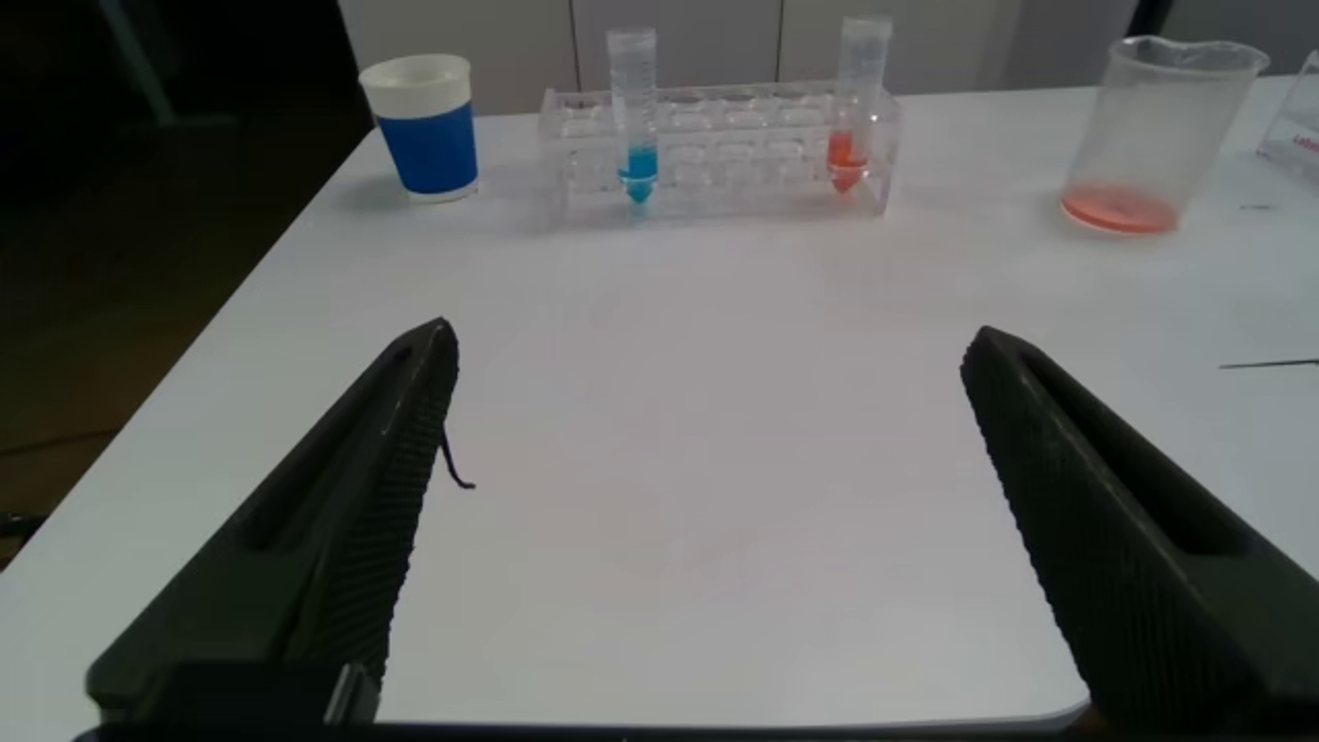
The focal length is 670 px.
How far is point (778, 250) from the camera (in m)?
0.438
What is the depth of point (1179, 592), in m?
0.069
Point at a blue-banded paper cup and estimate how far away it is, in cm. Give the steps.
Position in the image: (419, 85)
Edges: (413, 55), (424, 201)
Span in pixels = √((424 − 413)² + (201 − 55)²) = 146 px
Actual span ≈ 10.7 cm
Distance from the camera = focal length × actual span ÷ span in pixels = 670 × 10.7 ÷ 146 = 49.1 cm
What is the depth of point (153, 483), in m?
0.303
